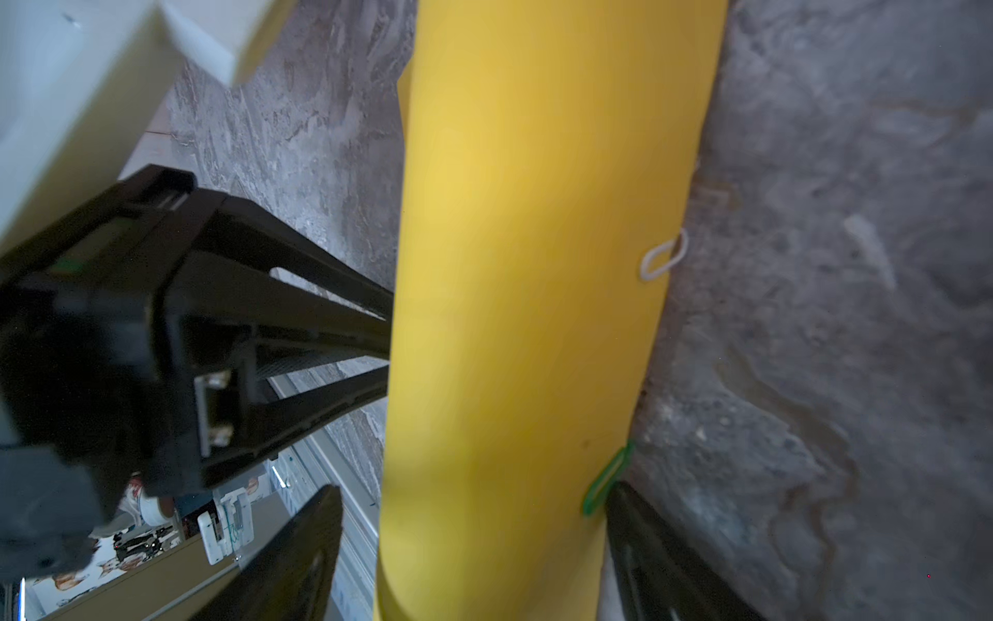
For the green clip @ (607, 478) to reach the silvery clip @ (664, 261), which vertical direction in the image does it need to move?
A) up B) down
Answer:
A
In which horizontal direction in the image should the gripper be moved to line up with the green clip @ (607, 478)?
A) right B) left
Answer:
A
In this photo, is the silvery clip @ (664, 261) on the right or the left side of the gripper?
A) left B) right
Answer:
B
